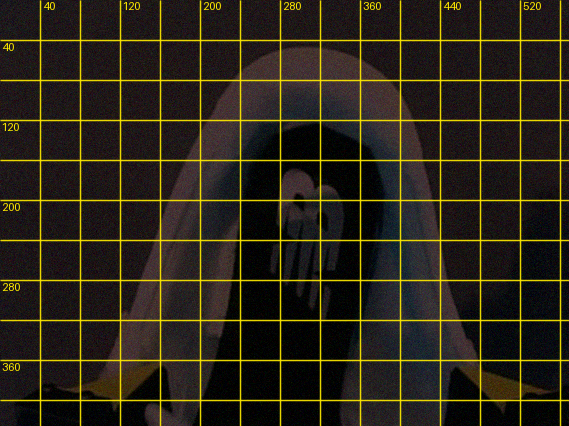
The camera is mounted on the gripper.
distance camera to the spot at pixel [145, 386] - 0.09 m
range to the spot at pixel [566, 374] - 0.19 m
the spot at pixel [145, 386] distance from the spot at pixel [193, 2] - 0.22 m
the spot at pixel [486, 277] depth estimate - 0.20 m
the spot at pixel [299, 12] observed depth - 0.21 m
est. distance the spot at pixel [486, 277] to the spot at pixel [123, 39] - 0.26 m
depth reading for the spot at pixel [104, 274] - 0.20 m
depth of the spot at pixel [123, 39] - 0.22 m
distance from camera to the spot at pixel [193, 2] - 0.22 m
